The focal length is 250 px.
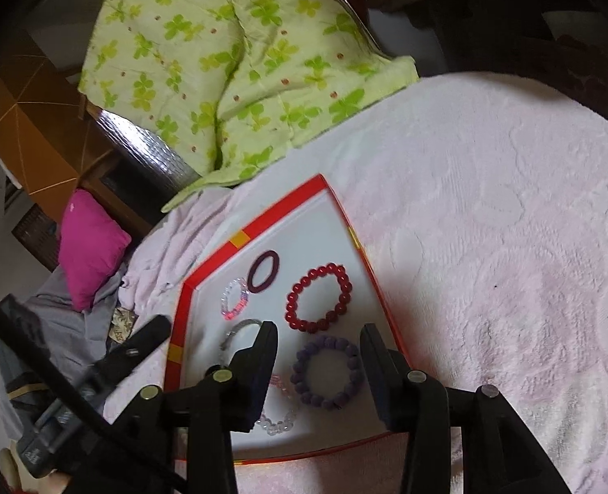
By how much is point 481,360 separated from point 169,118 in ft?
3.16

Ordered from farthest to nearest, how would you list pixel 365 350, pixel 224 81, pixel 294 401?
1. pixel 224 81
2. pixel 294 401
3. pixel 365 350

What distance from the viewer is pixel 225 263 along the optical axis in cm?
34.6

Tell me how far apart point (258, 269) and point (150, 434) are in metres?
0.24

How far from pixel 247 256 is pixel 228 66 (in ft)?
2.15

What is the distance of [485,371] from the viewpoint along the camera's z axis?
4.08 inches

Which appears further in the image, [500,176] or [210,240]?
[210,240]

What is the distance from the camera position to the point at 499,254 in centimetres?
14.0

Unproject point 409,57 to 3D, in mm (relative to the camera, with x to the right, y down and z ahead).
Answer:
(239, -452, 429)

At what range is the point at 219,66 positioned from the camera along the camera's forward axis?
0.59 metres

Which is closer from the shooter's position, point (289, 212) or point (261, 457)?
point (261, 457)

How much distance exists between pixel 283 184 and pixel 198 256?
0.25 meters

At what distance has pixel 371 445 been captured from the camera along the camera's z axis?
0.11 meters

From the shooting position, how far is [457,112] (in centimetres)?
26.6

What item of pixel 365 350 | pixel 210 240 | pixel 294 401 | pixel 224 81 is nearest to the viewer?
pixel 365 350

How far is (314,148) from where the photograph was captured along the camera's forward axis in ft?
1.49

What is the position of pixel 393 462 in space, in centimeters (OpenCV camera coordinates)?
(5.0, 12.4, 9.9)

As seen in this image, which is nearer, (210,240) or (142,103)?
(210,240)

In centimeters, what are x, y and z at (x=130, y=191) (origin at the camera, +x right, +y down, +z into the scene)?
(-71.8, -24.0, 85.0)

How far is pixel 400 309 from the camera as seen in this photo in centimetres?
16.5

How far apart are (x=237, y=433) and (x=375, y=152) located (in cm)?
35.9

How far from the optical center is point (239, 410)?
6.7cm

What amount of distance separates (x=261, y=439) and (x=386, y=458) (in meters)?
0.10
